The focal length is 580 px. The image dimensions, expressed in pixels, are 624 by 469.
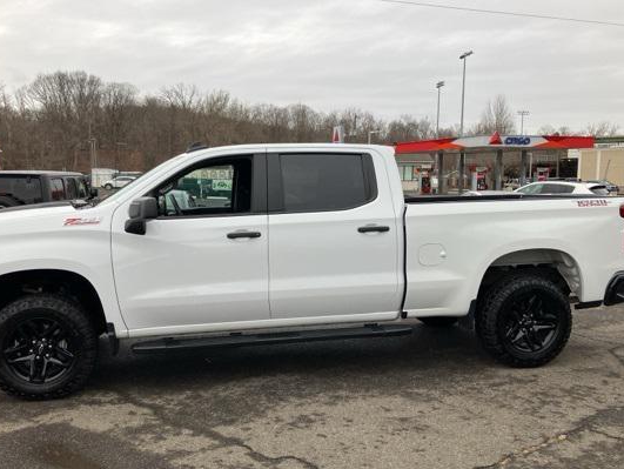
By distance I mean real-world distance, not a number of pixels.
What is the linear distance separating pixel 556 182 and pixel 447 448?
69.9ft

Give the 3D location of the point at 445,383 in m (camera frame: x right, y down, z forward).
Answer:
(1.15, 1.28, 5.05)

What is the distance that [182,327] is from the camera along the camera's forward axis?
15.3 ft

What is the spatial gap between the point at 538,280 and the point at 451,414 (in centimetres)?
171

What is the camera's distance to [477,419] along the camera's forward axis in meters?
4.29

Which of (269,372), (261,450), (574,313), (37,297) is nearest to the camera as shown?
(261,450)

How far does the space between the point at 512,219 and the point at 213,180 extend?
2661 millimetres

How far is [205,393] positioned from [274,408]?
67 centimetres

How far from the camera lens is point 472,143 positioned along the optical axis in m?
30.4

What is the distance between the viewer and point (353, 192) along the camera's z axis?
4.99 m

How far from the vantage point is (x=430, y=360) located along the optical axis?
18.8 feet

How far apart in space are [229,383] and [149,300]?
3.46ft

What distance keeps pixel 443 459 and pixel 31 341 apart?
3176 millimetres

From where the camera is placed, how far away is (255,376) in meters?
5.18

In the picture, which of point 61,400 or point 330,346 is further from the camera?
point 330,346

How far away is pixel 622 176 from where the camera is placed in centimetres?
7115

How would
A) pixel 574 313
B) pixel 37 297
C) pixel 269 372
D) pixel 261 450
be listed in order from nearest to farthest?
pixel 261 450 → pixel 37 297 → pixel 269 372 → pixel 574 313

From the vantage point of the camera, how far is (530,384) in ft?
16.5

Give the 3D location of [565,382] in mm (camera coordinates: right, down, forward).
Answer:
(2182, 1275, 5109)

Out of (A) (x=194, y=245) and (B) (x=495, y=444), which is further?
(A) (x=194, y=245)

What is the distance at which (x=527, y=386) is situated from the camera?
500 cm

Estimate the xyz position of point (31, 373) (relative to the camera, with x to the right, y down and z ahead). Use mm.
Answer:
(-2196, 1084, 4469)

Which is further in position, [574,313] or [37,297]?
[574,313]
